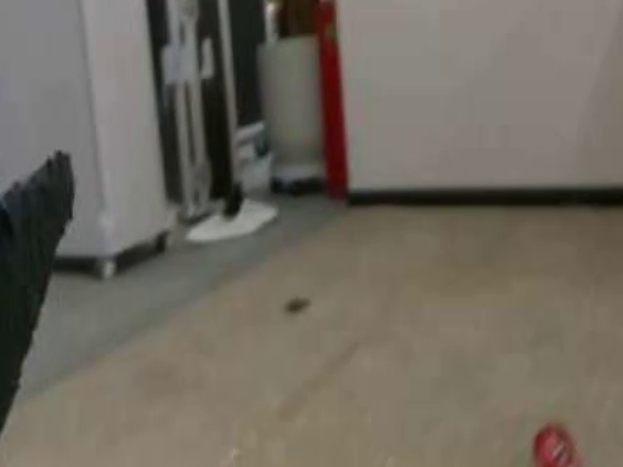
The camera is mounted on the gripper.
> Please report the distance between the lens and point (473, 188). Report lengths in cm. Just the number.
232.4
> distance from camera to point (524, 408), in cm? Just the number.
113.7
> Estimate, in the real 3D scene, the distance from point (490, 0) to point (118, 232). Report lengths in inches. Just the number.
50.7
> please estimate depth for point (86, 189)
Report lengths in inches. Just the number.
82.9
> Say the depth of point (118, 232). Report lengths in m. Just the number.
2.149
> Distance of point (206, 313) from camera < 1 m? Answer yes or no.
No
